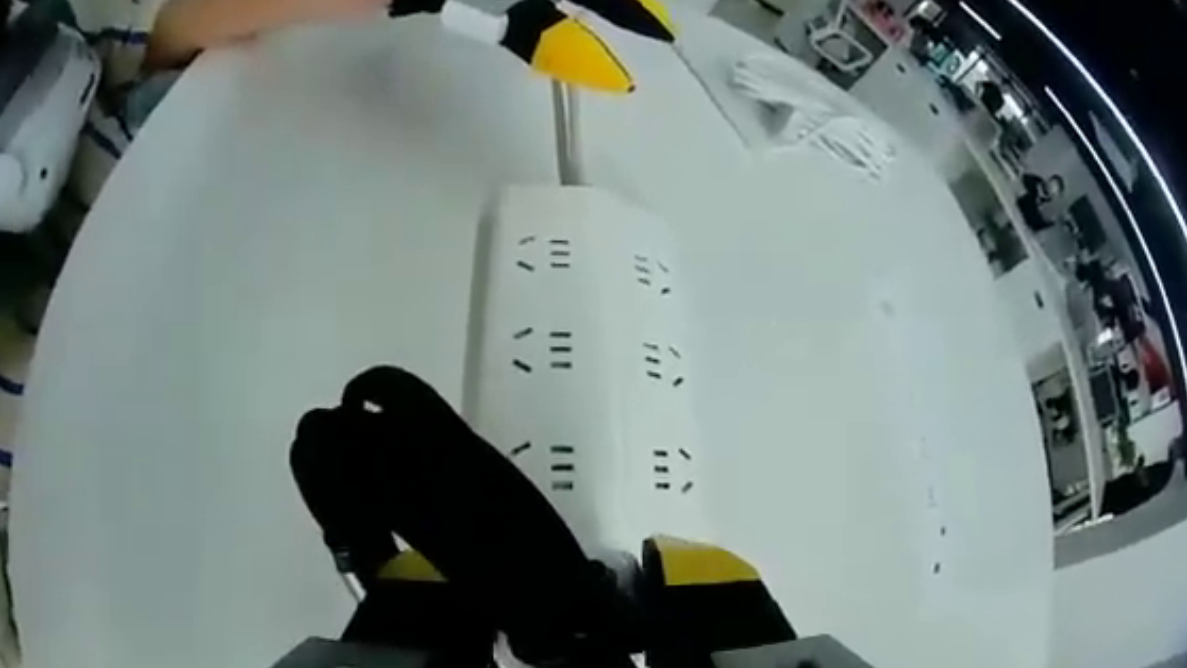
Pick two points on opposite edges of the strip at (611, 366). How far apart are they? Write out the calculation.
True span ≈ 9.4 cm
Edges: (473, 380), (689, 359)
Span in the image = √((689 - 473)² + (380 - 359)²) = 217 px
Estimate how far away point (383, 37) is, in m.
0.259
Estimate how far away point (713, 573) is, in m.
0.085
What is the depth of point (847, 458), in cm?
23.6
